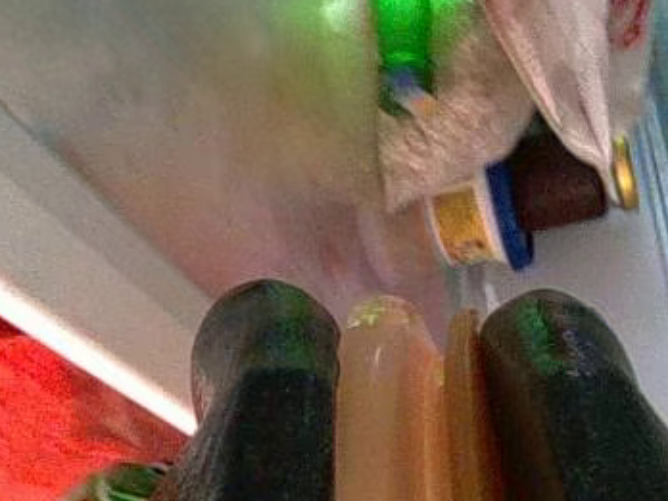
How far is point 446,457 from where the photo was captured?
0.274 ft

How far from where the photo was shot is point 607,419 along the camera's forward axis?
0.218 ft

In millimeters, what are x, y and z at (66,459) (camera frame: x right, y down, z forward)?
(-107, 84, 305)

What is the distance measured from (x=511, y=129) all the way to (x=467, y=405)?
0.325m

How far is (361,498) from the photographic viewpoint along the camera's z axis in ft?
0.240

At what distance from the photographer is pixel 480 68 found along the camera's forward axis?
38.4 centimetres

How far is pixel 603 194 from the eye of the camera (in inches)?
20.60

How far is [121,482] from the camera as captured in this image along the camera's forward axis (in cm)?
33.3

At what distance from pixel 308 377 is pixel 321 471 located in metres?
0.013

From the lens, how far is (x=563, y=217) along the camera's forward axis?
1.691 ft

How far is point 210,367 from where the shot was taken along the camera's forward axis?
0.291ft

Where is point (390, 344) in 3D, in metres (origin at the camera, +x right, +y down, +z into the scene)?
(0.007, 0.012, 0.095)

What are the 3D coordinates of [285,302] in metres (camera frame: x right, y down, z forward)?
(-0.006, 0.006, 0.094)

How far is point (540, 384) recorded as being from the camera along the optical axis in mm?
74

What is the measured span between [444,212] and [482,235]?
0.096ft
